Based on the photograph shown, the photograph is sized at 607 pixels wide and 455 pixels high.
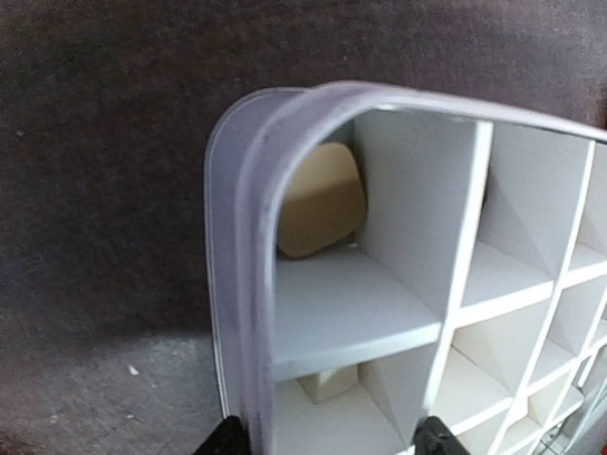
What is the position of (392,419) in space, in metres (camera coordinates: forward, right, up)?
(0.094, 0.024, -0.054)

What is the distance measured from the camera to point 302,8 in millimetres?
91

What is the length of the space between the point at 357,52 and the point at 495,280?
2.96 inches

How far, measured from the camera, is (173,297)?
0.342ft

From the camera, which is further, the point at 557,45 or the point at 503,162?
the point at 557,45

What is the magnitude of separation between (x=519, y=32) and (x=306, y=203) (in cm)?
11.4

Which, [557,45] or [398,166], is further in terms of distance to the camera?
[557,45]

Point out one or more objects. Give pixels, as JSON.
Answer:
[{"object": "outer wall", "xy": [240, 242]}]

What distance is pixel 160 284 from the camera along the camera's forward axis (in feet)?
0.334

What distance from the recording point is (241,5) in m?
0.086

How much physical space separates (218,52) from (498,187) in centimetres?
9.3

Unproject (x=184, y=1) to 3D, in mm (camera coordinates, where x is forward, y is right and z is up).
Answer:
(80, -31, 57)

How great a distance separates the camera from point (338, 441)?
9.1 centimetres

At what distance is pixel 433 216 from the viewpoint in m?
0.077

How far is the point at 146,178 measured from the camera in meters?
0.092

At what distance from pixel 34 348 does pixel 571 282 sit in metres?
0.168

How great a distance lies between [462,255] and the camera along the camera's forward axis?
0.072 meters
